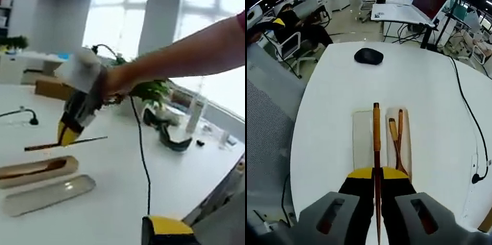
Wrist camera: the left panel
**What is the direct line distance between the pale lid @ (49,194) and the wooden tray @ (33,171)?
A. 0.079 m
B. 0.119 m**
A

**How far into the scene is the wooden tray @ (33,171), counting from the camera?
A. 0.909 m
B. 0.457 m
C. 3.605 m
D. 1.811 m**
B

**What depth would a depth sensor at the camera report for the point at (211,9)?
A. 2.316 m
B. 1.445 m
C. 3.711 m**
A

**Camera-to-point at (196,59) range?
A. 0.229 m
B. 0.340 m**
B

